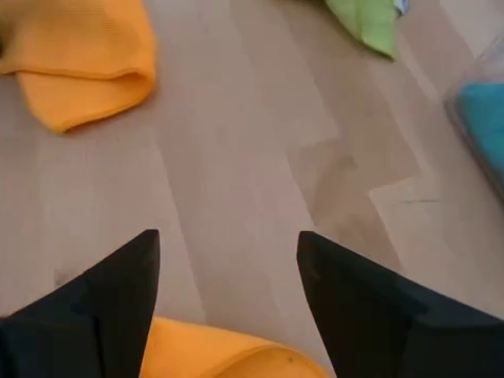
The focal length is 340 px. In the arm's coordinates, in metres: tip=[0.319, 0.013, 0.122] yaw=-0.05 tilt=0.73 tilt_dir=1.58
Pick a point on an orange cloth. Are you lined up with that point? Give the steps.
Orange cloth: at (226, 357)
Going straight down, the gripper lands at: (230, 287)
Error right in the picture ≈ -0.003 m
Error up in the picture ≈ -0.042 m
Picture right, in the arm's axes = (cos(yaw), sin(yaw)) = (cos(-0.05), sin(-0.05)) = (0.999, -0.050)
Picture up, in the arm's axes = (-sin(yaw), cos(yaw)) = (0.050, 0.999)
Move = error right × picture right + error up × picture up = -0.003 × (0.999, -0.050) + (-0.042) × (0.050, 0.999) = (-0.005, -0.042) m
Goal = tip + move = (0.319, 0.013) + (-0.005, -0.042) = (0.314, -0.029) m
Length of the move = √((-0.005)² + (-0.042)²) = 0.042 m
Lined up (within 0.02 m)? 0.042 ≥ 0.02, so no
